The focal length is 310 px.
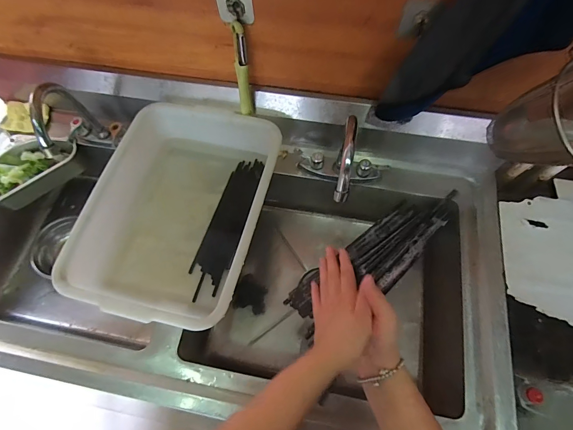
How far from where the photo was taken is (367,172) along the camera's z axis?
2.150 ft

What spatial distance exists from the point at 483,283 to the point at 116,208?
696 mm

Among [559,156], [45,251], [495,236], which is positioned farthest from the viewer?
[45,251]

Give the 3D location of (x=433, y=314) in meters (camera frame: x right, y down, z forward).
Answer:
(0.313, 0.212, 0.670)

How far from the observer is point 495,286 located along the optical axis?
1.875ft

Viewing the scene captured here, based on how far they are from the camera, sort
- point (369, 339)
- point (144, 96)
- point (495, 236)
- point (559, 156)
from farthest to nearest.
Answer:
point (144, 96) > point (495, 236) > point (559, 156) > point (369, 339)

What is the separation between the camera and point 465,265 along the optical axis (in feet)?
1.950

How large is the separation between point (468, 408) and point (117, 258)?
65.6 cm

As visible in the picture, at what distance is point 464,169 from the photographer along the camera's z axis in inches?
26.32

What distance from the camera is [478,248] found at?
60.1 centimetres

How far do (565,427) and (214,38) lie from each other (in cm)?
173.1

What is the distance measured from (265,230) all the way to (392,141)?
37.6 cm

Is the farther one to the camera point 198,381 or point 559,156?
point 198,381

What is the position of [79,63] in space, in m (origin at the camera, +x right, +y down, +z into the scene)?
(-0.431, -0.314, 0.654)

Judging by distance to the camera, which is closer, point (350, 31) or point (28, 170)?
point (350, 31)

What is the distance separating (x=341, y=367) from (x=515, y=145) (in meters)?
0.402

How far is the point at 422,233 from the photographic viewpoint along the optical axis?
14.32 inches

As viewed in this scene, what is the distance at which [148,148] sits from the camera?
2.117ft

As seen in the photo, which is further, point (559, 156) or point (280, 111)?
point (280, 111)

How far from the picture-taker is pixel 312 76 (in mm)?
588

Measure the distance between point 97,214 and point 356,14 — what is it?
544mm

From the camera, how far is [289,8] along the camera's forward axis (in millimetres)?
486

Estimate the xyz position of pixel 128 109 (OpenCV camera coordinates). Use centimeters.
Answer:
(-36.6, -24.4, 72.6)
